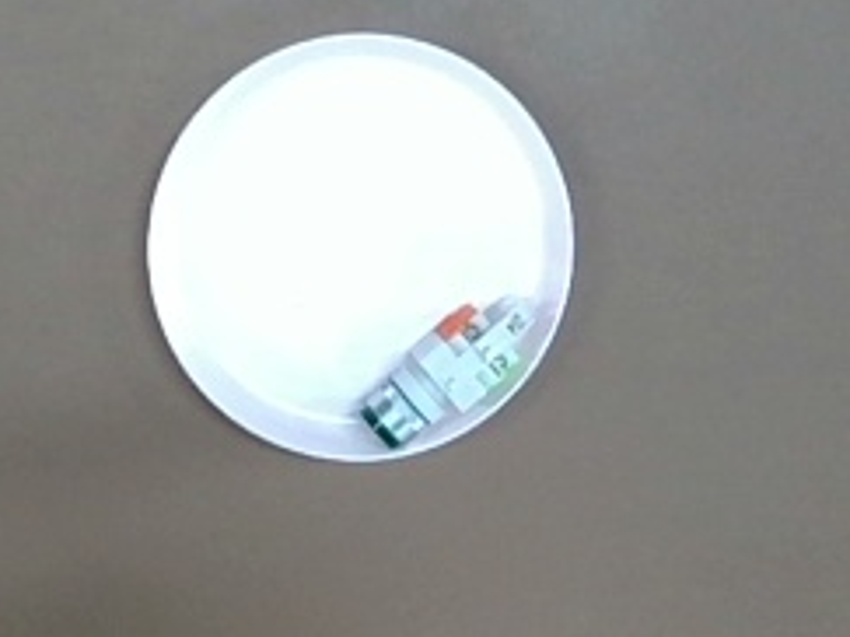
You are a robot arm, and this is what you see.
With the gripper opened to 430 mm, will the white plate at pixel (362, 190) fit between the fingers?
Yep.
